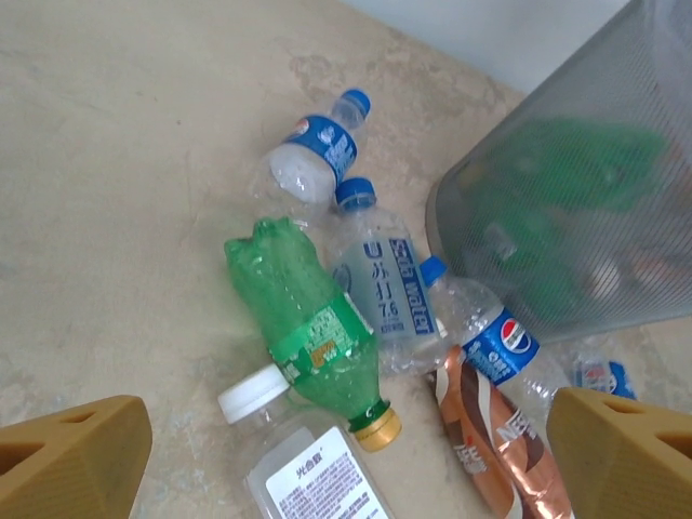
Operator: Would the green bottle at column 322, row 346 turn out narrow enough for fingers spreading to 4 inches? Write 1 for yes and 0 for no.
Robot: 1
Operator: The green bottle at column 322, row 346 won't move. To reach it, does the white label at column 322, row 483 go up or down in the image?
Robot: Up.
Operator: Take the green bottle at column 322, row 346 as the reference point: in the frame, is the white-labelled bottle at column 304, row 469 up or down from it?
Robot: Down.
